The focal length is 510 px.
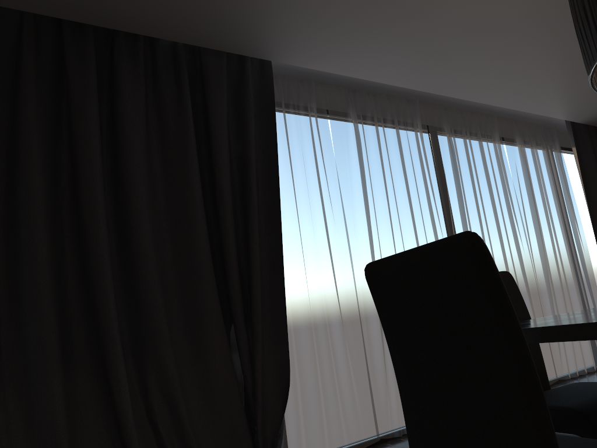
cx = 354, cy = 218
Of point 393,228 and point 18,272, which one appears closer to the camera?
point 18,272

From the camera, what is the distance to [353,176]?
399 centimetres

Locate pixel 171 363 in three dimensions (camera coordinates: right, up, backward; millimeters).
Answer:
(-943, -742, -2628)

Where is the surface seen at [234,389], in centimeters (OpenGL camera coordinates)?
(-68, -96, -288)

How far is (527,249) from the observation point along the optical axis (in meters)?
5.06

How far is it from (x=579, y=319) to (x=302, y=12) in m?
2.15

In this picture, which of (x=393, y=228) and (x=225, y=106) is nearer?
(x=225, y=106)

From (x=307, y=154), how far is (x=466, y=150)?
1762mm

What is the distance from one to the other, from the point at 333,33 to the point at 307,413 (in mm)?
2354

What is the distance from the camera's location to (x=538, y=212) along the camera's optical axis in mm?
5390

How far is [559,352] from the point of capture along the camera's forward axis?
4.92m

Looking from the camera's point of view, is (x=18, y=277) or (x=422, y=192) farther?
(x=422, y=192)

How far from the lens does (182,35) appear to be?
9.20 ft

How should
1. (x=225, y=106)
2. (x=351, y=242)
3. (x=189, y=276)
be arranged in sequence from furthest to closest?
(x=351, y=242)
(x=225, y=106)
(x=189, y=276)

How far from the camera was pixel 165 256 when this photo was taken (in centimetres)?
284

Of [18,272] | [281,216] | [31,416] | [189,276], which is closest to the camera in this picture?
[31,416]

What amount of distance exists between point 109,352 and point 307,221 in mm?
1582

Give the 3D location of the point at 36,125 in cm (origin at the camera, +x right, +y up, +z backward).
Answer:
(-156, 46, -252)

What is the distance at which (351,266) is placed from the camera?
3.73 meters

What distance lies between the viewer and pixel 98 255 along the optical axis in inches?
97.8

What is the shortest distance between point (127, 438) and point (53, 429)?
1.00 ft

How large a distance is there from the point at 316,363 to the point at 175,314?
39.1 inches

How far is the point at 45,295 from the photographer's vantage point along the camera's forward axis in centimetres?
232
